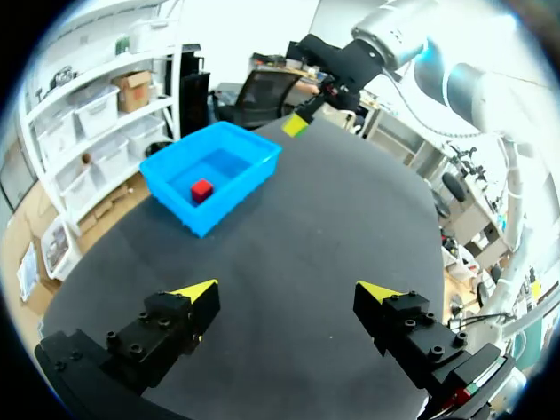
* **camera distance difference the spot at pixel (x=351, y=155) vs the red cube @ (x=201, y=191) (centimetres):** 28.7
* **the red cube @ (x=201, y=191) to the blue plastic box @ (x=176, y=200) dist (centimetres):** 7.2
* **lens-to-blue plastic box @ (x=176, y=200) distance (centimetres):** 22.7
* **the spot at pixel (x=432, y=114) depth from viewpoint (centimetres):** 183.6
* **which farther the spot at pixel (x=360, y=172) vs the spot at pixel (x=229, y=228):** spot at pixel (x=360, y=172)
* **distance between the spot at pixel (x=360, y=172) and the spot at pixel (x=351, y=155) (centimetres):** 9.2
